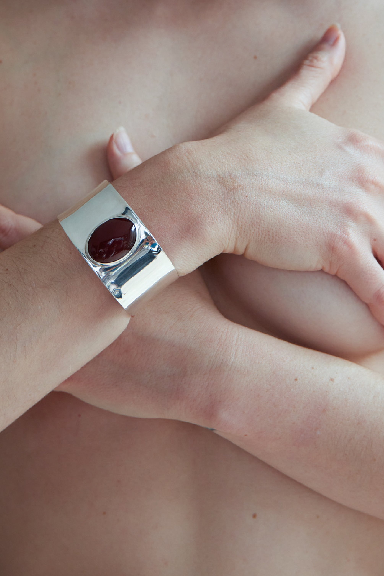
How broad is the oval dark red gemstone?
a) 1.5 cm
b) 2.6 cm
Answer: b)
